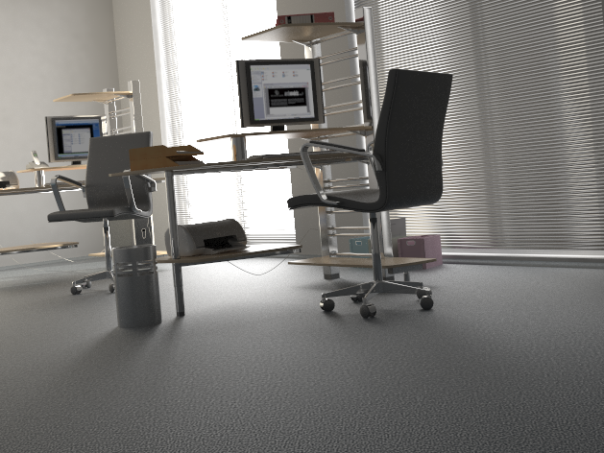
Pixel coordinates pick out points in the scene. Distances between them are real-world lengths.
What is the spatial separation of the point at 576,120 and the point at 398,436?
332cm

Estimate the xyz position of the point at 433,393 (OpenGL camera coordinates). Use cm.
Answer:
(36, -46, -239)

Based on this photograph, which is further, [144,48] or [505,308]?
[144,48]

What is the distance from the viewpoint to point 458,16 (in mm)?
5425

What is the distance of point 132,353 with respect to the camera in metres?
3.29

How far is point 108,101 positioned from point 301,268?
2.53m

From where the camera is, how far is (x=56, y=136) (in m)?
6.81

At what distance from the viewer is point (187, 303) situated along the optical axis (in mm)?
4616

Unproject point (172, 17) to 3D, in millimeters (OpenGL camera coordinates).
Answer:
(-1261, 2032, -8148)

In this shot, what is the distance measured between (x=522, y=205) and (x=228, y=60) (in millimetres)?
3410

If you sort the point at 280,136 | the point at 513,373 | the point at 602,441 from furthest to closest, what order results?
the point at 280,136 > the point at 513,373 > the point at 602,441

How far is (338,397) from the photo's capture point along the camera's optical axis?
241 centimetres

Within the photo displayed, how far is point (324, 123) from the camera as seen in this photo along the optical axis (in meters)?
4.90

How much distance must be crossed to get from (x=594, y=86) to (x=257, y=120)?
1.87 m

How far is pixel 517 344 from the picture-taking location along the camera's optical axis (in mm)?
2945

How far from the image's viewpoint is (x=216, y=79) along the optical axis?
7.82 m

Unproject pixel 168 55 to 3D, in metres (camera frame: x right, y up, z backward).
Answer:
(-1.33, 1.71, -8.36)

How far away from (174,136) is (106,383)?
5825 mm

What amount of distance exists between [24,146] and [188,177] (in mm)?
1692

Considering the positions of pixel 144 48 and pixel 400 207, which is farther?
pixel 144 48

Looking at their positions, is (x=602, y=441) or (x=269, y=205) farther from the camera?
(x=269, y=205)

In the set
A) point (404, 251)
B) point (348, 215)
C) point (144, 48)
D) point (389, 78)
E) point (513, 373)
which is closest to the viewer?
point (513, 373)

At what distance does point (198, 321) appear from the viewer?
13.0 feet
